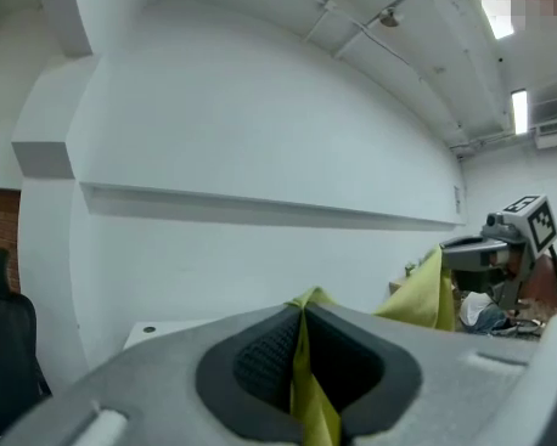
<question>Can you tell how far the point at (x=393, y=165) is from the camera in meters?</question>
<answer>1.65 m.</answer>
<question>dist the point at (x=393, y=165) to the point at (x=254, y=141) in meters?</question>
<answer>1.47 m.</answer>
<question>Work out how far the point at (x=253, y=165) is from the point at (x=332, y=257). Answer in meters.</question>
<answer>0.94 m.</answer>
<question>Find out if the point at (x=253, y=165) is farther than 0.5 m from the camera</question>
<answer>Yes.</answer>
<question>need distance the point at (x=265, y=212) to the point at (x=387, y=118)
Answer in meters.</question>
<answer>1.76 m.</answer>
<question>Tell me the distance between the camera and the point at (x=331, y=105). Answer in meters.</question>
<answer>1.34 m.</answer>
